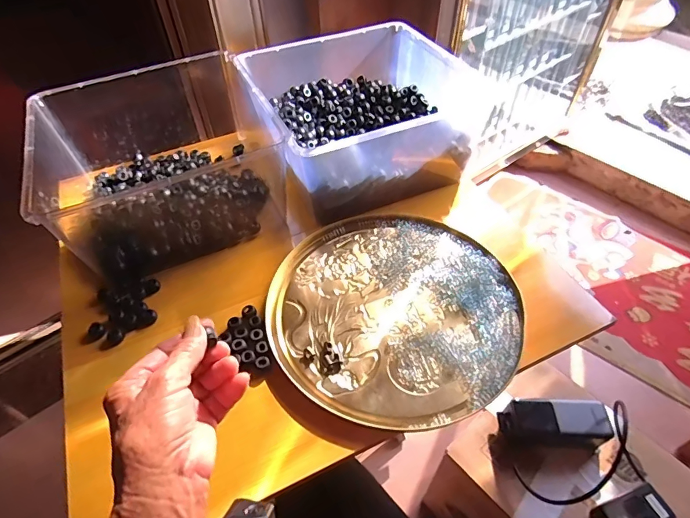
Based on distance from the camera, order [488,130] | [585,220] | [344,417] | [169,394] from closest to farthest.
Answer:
1. [169,394]
2. [344,417]
3. [488,130]
4. [585,220]

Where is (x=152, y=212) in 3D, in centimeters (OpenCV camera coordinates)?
(-25.3, -6.1, 56.9)

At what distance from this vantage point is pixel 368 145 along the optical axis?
0.542 m

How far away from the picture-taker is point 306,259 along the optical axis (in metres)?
0.577

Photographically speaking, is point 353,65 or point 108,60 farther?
point 108,60

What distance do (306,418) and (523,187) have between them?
1.251 meters

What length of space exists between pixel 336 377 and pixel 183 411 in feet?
0.687

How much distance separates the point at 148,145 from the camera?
0.755 m

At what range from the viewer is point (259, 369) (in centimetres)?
46.7

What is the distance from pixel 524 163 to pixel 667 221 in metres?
0.456

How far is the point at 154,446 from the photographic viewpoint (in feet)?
0.830

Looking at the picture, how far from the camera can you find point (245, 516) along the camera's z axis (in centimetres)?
26.2

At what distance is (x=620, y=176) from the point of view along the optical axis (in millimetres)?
1354

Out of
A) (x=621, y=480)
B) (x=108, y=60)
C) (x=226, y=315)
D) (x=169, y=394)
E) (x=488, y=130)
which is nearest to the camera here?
(x=169, y=394)

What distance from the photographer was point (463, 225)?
135.5 cm

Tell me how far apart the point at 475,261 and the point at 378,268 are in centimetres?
12.4

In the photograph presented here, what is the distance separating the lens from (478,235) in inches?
52.72

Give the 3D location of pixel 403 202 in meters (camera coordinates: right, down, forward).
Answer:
(0.092, -0.089, 0.680)

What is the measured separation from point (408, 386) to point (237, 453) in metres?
0.183

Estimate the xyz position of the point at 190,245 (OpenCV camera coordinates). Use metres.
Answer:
(-0.203, -0.018, 0.565)

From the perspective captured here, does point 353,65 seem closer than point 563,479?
No

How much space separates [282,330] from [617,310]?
98.3 cm

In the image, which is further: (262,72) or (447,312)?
(262,72)
